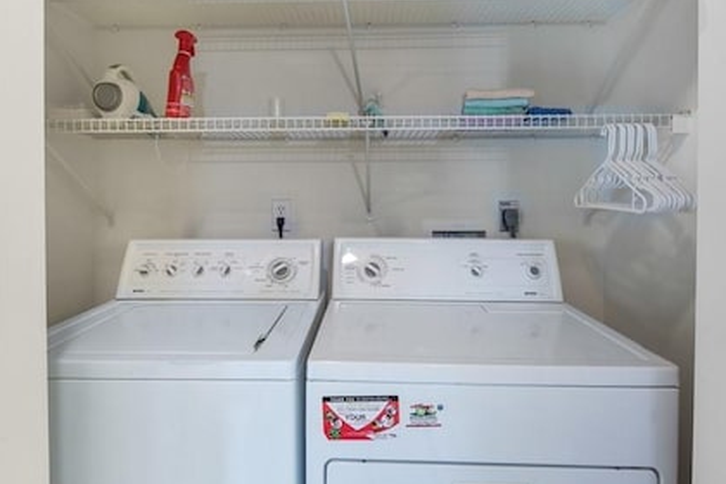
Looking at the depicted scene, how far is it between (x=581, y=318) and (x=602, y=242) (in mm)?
544

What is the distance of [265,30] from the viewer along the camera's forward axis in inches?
62.9

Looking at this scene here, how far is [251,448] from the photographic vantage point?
961mm

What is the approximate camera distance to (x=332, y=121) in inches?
53.2

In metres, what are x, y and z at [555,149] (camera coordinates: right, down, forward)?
(0.79, -0.39, 1.65)

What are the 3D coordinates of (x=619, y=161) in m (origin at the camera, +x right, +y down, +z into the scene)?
(0.79, -0.26, 1.25)

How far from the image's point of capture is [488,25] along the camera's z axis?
1.57m

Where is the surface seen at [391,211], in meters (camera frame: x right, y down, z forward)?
(0.12, -0.14, 1.72)

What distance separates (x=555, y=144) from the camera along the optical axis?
5.41 feet

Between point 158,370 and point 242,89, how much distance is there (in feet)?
3.82

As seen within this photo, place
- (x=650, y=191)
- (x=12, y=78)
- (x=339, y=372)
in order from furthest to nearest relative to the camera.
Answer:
(x=650, y=191) → (x=339, y=372) → (x=12, y=78)

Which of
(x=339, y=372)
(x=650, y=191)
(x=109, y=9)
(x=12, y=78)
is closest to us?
(x=12, y=78)

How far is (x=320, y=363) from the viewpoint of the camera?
95cm

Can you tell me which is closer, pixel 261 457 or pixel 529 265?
pixel 261 457

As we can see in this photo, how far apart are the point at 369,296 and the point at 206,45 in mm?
1226

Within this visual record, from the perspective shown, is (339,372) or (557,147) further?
(557,147)

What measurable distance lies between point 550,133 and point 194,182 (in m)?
1.45

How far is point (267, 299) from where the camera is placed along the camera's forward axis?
150cm

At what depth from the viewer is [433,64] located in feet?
5.30

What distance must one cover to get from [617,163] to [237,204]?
140 centimetres

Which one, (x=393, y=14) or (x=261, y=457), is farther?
(x=393, y=14)

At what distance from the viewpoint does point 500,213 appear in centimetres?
169

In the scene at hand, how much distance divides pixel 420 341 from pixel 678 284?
0.98m
